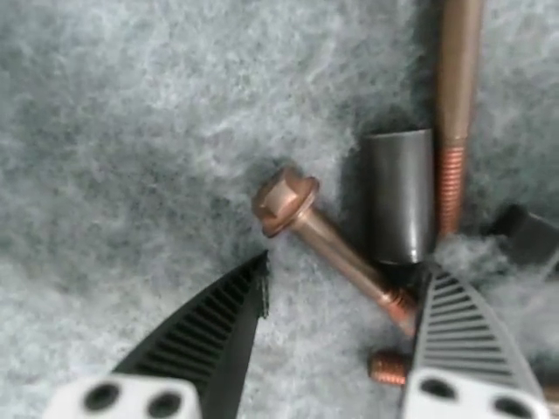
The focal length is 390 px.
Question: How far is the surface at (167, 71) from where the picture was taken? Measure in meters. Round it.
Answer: 0.10

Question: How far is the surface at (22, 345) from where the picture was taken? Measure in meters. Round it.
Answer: 0.12

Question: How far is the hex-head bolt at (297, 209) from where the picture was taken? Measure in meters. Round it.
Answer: 0.10

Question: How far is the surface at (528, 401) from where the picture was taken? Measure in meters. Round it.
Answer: 0.07

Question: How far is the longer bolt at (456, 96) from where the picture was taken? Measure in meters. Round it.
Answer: 0.10

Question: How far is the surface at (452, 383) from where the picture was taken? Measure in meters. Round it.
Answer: 0.07

